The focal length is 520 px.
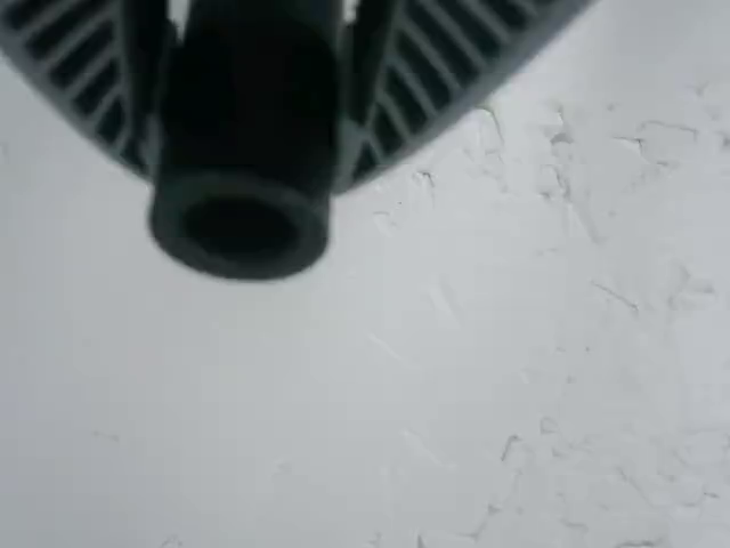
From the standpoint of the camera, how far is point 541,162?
240 mm

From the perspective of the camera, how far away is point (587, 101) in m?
0.24

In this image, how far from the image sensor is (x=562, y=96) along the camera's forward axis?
240 millimetres

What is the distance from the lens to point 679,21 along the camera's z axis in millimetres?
236

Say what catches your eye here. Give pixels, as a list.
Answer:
- sleeve (241, 223)

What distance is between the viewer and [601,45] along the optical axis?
0.24 metres

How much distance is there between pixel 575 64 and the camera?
23.9 centimetres

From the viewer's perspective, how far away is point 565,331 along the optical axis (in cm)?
24.6

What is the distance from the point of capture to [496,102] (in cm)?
24.0
